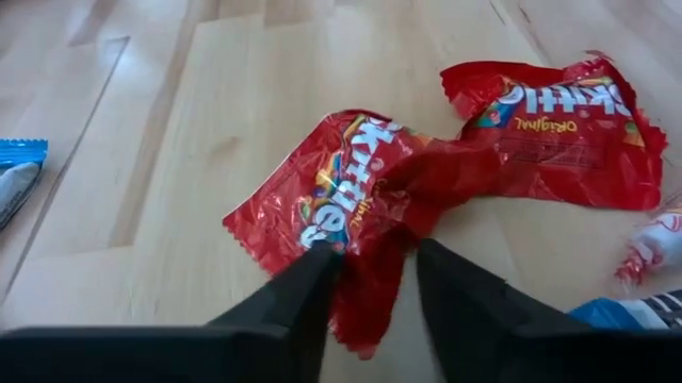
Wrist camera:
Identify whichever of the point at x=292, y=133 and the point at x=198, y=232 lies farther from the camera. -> the point at x=292, y=133
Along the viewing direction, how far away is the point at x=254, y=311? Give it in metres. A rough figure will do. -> 0.06 meters
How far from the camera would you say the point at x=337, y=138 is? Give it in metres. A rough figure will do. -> 0.12 meters
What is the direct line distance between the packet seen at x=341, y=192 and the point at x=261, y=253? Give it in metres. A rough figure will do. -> 0.03 meters
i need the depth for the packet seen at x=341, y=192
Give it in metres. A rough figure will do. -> 0.11 meters
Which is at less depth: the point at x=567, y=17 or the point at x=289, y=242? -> the point at x=289, y=242
